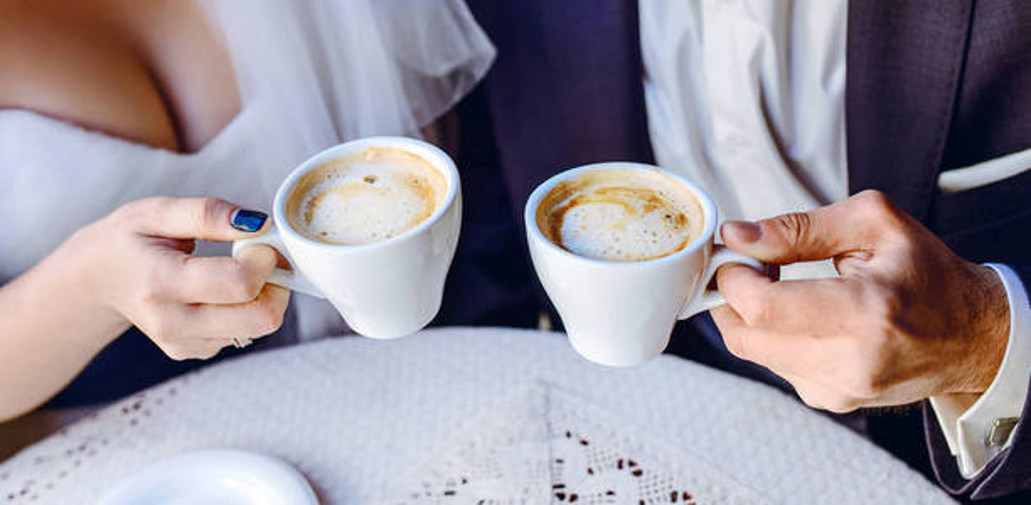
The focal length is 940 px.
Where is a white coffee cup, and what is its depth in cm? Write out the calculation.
Location: (627, 287)
Endpoints: (541, 281), (760, 270)
Apparent span = sqrt((760 - 541)^2 + (281 - 270)^2) = 219 px
True span: about 10.3 cm
Depth = focal length * true span / apparent span = 940 * 10.3 / 219 = 44.2 cm
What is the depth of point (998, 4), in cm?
57.6
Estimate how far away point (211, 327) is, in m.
0.498
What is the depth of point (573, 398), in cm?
55.5
